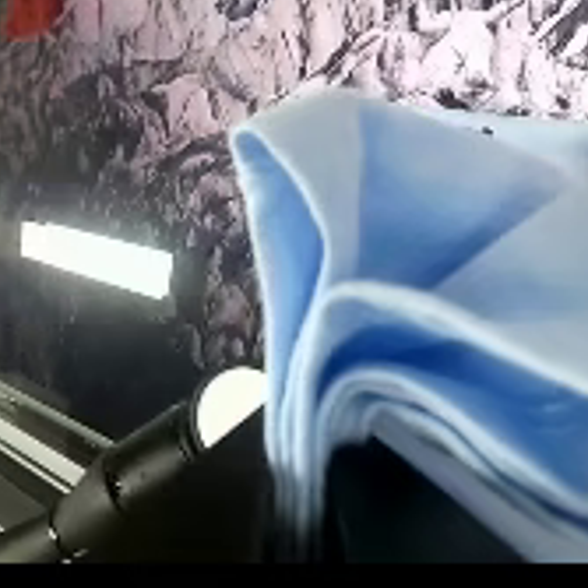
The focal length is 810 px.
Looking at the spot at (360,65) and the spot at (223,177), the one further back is the spot at (223,177).
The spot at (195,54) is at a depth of 73.5 centimetres.
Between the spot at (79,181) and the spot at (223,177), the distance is 24.2 centimetres.
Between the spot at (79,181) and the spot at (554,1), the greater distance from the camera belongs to the spot at (79,181).
